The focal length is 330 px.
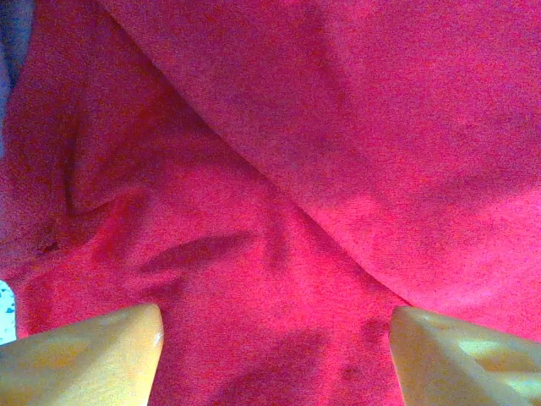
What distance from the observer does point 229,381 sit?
154 mm

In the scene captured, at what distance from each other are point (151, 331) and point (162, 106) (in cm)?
8.2

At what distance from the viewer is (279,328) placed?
15.7 centimetres

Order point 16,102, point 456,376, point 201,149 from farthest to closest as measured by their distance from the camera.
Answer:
point 201,149 > point 16,102 > point 456,376

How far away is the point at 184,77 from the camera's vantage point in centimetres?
12.2

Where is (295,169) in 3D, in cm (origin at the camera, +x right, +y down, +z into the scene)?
(1.1, -1.4, 14.0)

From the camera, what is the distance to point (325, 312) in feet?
0.525

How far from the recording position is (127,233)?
0.131 m

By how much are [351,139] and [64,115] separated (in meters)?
0.111

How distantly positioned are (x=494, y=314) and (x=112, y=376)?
0.606 feet

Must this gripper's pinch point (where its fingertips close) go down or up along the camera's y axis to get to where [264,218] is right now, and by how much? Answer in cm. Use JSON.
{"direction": "up", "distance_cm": 2.7}

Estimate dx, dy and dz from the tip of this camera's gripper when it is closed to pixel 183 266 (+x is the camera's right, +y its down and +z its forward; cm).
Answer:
(-3.8, -0.7, 4.6)

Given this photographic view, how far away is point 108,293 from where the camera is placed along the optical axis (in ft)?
0.446

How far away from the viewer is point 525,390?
0.056 metres

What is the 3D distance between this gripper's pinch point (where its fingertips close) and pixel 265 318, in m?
0.064

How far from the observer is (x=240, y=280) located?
148 millimetres

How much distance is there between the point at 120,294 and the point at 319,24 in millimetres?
136

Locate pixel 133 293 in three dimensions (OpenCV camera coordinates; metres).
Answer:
(-0.058, 0.038, 0.137)

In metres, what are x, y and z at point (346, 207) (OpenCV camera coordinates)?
(0.034, 0.002, 0.148)

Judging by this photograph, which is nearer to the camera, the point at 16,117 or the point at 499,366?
the point at 499,366

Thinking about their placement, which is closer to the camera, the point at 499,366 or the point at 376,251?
the point at 499,366

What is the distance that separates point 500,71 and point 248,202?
129mm

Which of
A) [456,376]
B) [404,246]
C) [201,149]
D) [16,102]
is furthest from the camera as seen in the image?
[404,246]

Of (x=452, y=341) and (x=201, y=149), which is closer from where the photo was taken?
(x=452, y=341)

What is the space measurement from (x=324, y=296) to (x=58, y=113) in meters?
0.133

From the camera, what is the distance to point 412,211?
6.07 inches

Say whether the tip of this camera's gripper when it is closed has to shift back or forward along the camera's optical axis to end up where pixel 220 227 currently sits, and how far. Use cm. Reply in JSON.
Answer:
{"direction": "forward", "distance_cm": 4.8}
